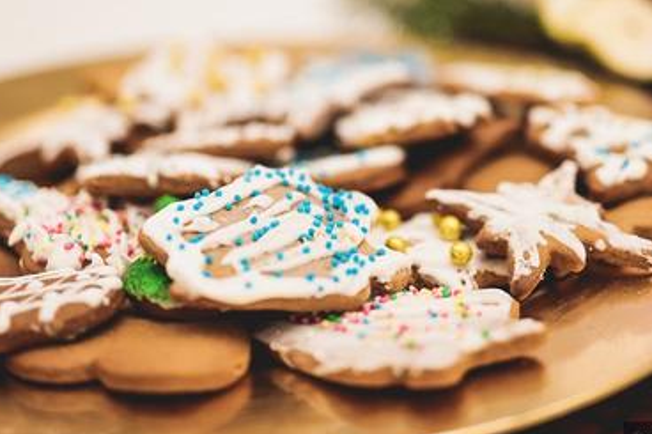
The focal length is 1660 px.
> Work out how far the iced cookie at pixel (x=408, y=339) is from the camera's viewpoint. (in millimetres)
450
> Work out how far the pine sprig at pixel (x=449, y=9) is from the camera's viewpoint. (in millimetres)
710
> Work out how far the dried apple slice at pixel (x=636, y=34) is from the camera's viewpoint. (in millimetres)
651
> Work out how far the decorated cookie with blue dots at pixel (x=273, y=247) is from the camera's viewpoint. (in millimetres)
474
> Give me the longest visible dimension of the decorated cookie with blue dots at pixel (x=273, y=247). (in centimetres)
7.7
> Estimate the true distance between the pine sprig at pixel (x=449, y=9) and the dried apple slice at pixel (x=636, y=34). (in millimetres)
92
